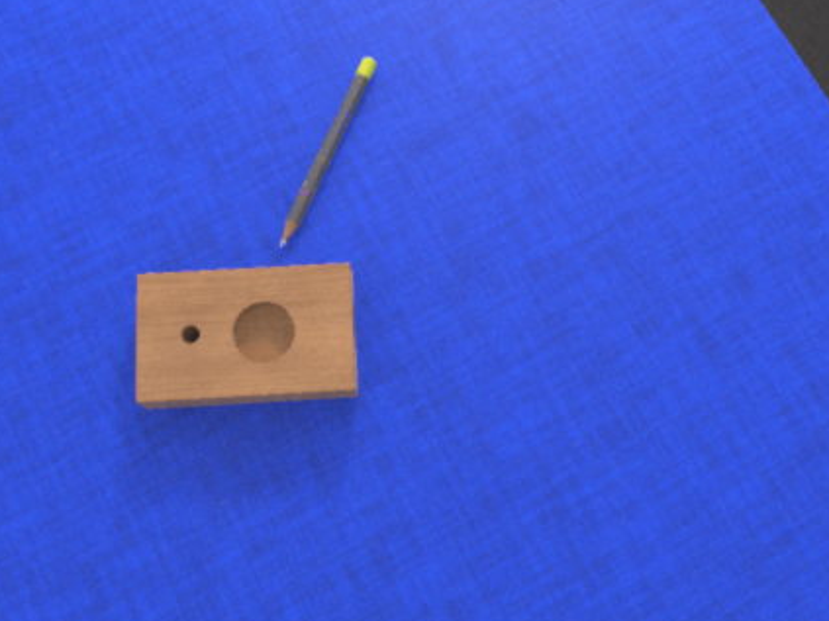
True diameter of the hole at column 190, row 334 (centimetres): 1.1cm
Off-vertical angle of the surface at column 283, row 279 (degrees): 90°
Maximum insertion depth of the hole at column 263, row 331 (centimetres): 1.0cm
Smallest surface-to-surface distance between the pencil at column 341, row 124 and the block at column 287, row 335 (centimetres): 1.9cm
